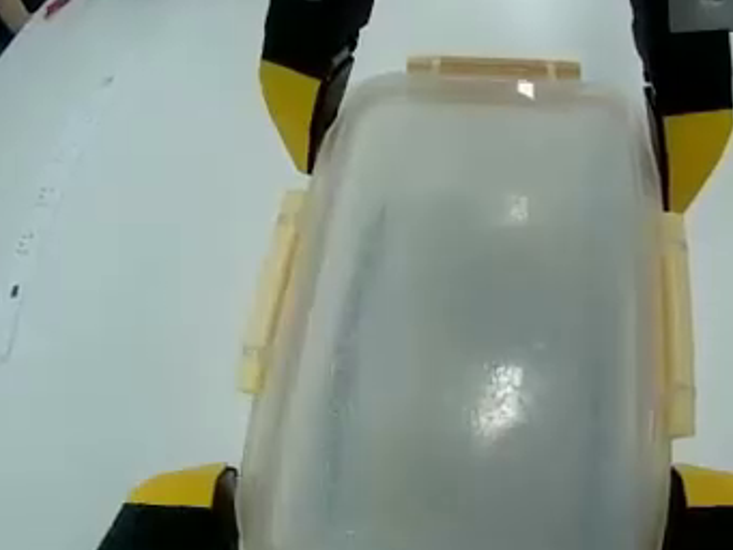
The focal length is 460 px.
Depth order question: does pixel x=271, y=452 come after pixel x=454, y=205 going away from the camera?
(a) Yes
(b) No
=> b
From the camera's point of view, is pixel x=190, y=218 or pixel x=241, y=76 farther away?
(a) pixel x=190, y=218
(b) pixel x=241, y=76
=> b
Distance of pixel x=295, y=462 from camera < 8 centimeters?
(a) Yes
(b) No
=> b
